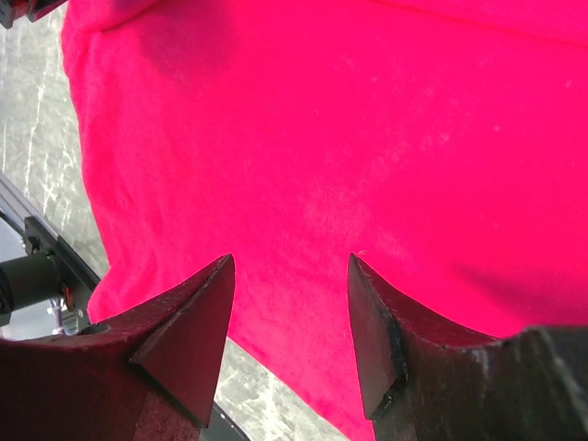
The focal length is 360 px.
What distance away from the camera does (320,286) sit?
0.742ft

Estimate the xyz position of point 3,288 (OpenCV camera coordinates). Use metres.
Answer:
(-0.336, 0.079, 0.423)

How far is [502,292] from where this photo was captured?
0.163m

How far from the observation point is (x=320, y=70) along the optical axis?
193 mm

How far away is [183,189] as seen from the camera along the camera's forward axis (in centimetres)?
28.8

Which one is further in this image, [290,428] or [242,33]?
[290,428]

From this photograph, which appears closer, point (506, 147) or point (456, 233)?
point (506, 147)

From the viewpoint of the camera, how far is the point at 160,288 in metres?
0.340

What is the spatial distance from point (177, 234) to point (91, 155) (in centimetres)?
13.2

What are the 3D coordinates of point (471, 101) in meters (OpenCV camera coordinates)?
(0.076, -0.051, 0.153)

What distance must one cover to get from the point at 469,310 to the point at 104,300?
36.5 centimetres

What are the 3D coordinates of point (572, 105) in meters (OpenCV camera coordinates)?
(0.105, -0.043, 0.133)

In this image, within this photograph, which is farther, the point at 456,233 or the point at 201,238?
the point at 201,238

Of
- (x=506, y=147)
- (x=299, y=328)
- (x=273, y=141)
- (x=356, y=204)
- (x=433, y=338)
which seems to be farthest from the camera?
(x=299, y=328)

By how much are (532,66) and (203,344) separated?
0.156 m

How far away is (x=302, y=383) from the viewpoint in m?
0.254

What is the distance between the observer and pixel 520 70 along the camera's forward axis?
14.0cm

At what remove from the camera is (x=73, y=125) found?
1.273ft

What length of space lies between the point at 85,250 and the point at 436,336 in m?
0.463

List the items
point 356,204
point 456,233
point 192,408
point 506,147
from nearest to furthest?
point 192,408, point 506,147, point 456,233, point 356,204

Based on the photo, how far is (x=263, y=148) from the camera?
0.229 m

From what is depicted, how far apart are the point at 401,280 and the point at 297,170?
87mm

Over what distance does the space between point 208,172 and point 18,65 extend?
0.355 m
